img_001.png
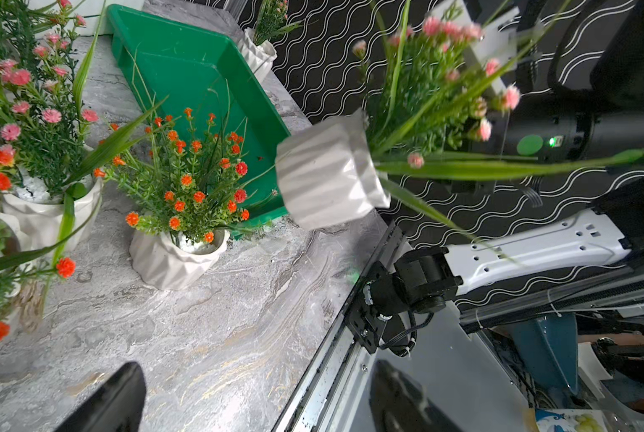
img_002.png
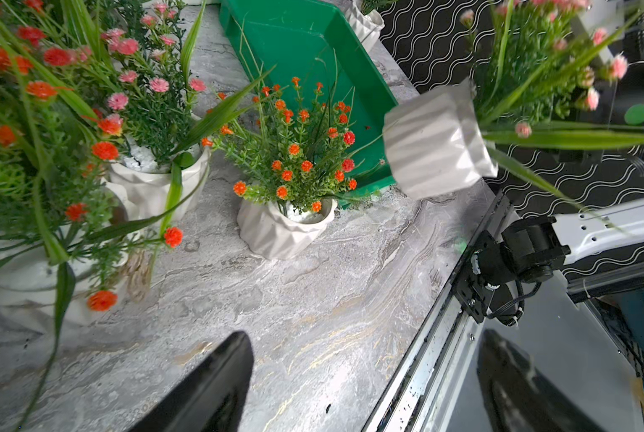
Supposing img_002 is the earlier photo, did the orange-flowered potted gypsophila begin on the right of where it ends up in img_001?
Yes
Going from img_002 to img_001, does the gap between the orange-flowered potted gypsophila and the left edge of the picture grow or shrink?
Shrink
